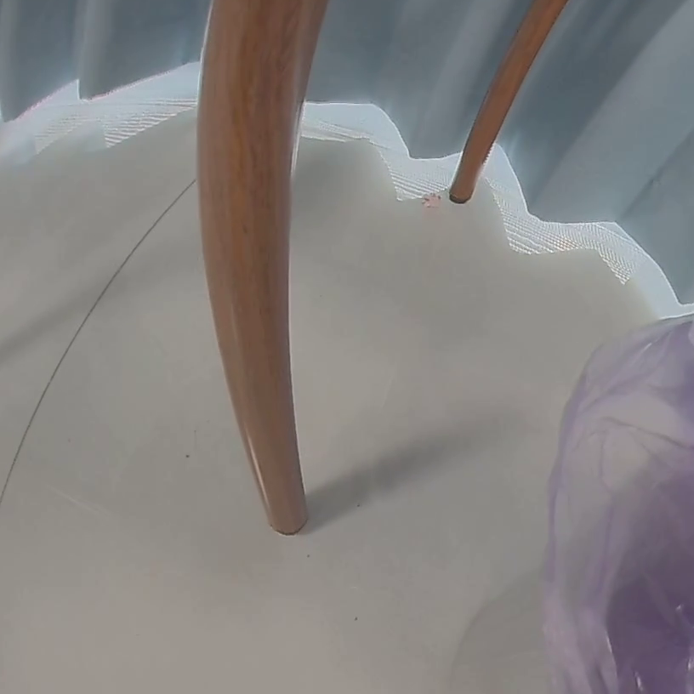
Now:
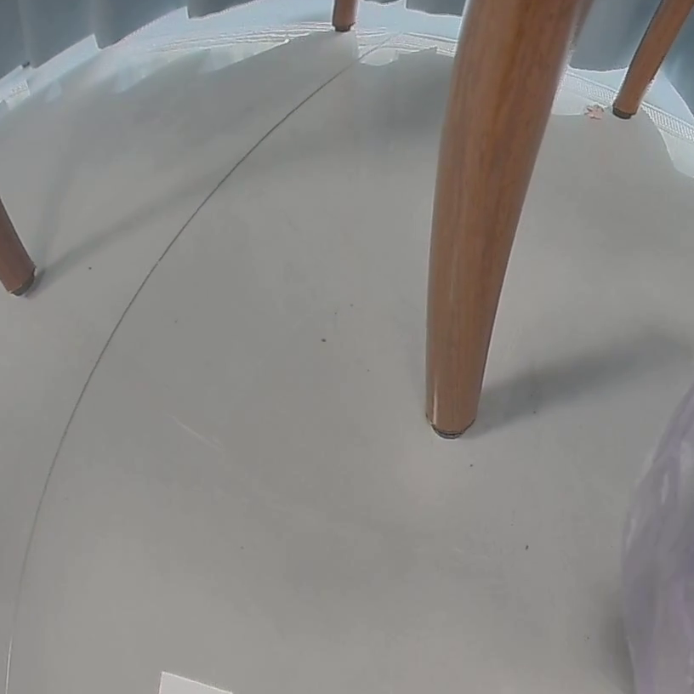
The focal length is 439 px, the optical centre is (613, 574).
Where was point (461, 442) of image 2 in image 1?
[299, 538]
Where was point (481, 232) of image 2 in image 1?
[267, 423]
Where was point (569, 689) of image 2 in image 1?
out of view
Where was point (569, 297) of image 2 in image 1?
[393, 395]
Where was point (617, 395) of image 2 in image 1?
[434, 481]
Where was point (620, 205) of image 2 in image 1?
[447, 296]
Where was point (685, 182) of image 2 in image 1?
[516, 261]
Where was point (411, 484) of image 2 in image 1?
[263, 576]
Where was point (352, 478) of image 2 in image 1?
[217, 574]
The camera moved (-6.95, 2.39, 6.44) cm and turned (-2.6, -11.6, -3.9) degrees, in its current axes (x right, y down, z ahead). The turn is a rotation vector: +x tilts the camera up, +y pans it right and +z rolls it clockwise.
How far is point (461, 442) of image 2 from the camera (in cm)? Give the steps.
In image 1: (299, 538)
Lens distortion: too large to triangulate
Depth ≈ 23.5 cm
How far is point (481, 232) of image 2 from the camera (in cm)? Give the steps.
In image 1: (267, 423)
Lens distortion: too large to triangulate
Depth ≈ 11.0 cm
